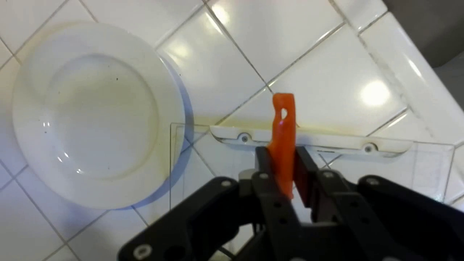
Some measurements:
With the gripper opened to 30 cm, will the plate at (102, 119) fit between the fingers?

yes

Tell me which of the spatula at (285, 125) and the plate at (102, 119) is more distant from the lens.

the plate

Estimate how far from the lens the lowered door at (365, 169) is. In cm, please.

29 cm

